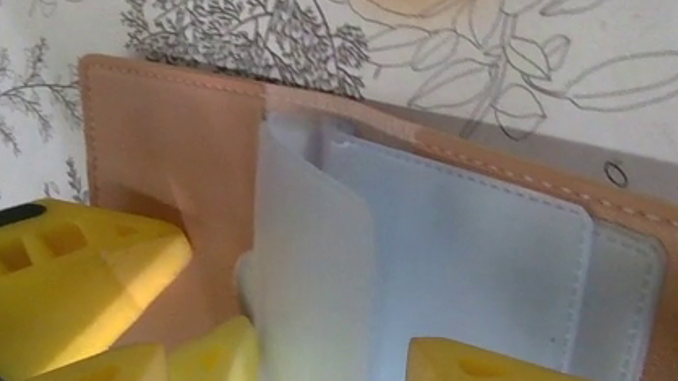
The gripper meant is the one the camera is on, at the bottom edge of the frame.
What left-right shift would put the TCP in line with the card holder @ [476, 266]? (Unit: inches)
right by 1.4 inches

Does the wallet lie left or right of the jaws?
right

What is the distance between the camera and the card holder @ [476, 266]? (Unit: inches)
4.7 inches

